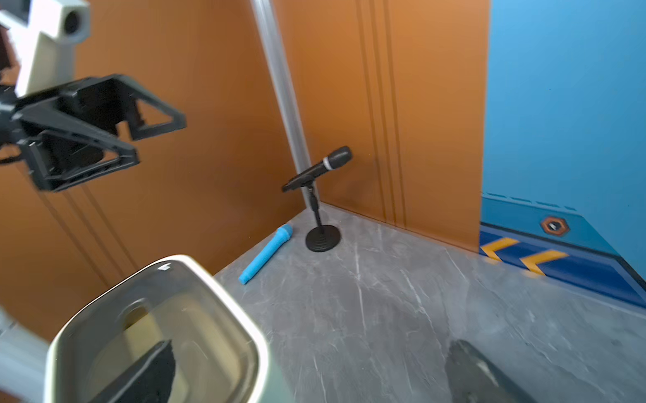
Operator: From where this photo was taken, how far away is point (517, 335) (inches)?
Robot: Roughly 21.0 inches from the viewpoint.
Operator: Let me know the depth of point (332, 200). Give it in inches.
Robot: About 42.6 inches from the camera.
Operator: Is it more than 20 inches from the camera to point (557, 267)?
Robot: yes
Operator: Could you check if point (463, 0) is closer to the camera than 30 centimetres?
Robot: no
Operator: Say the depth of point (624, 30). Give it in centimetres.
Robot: About 41.2 centimetres from the camera.
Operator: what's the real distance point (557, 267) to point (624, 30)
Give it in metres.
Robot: Best guess: 0.431 metres.
